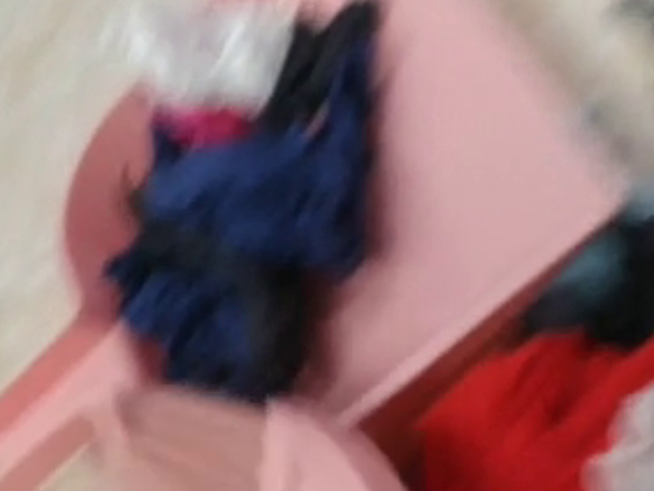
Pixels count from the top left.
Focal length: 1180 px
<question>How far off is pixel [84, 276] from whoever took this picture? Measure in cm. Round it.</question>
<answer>It's 31 cm away.</answer>
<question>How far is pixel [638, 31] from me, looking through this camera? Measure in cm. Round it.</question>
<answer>Looks like 26 cm.</answer>
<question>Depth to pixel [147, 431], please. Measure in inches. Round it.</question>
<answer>The camera is 10 in from pixel [147, 431].</answer>
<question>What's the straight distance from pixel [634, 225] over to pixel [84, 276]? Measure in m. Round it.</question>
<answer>~0.15 m</answer>
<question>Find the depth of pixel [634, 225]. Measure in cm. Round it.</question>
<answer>I'd estimate 22 cm.</answer>
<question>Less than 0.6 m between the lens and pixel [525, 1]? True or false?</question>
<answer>true</answer>
